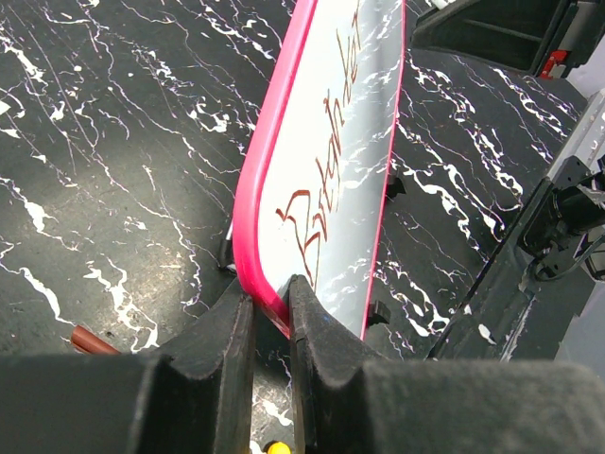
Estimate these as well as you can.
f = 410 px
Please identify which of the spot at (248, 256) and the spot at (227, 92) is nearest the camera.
The spot at (248, 256).
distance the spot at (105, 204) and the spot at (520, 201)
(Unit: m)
Approximately 0.496 meters.
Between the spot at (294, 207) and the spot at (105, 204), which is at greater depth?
The spot at (105, 204).
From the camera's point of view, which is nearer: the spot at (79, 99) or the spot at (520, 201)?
The spot at (79, 99).
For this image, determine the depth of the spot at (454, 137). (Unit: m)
Approximately 0.539 meters.
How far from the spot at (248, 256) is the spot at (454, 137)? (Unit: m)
Approximately 0.497 meters.
